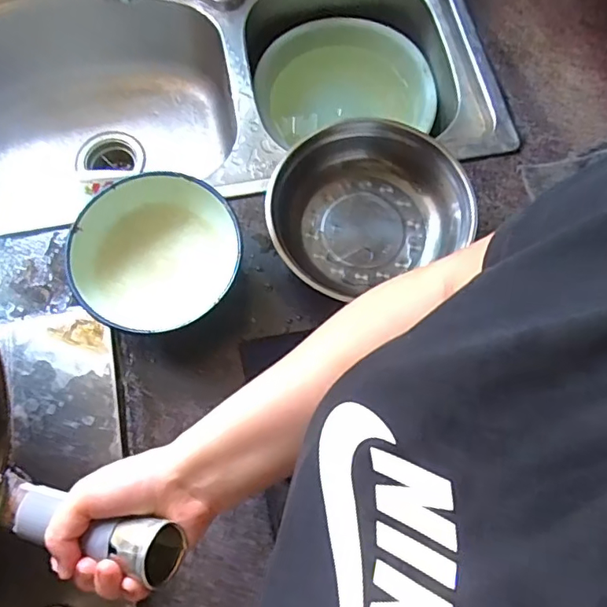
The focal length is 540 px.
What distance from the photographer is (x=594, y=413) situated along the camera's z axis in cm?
17.7

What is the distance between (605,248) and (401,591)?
147 millimetres

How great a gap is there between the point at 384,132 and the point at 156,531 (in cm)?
49.3

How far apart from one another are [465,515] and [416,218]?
1.611ft

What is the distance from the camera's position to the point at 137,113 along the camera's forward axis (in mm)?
911

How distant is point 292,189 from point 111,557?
17.03 inches

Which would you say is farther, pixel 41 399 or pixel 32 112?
pixel 32 112

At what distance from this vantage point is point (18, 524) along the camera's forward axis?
0.346m

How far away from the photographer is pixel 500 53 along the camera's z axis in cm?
74.0

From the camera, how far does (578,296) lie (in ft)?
0.653

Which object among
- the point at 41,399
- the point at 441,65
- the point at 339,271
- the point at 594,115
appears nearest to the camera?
the point at 41,399

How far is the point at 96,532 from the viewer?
312mm

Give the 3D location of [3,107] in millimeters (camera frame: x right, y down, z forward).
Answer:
(-473, -309, 832)

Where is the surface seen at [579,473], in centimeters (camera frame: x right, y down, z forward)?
(8.5, 5.3, 17.3)

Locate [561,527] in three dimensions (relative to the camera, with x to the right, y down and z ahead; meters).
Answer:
(0.079, 0.069, 0.170)

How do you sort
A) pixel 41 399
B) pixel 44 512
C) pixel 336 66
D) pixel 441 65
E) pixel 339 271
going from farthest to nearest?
1. pixel 336 66
2. pixel 441 65
3. pixel 339 271
4. pixel 41 399
5. pixel 44 512

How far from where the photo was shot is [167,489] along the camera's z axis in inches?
12.37

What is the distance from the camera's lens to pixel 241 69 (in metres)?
0.736

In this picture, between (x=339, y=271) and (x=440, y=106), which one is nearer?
(x=339, y=271)

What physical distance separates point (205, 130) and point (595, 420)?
2.681 ft

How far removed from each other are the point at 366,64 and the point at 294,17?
0.143 meters

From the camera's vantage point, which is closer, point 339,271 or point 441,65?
point 339,271

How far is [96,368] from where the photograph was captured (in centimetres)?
57.3
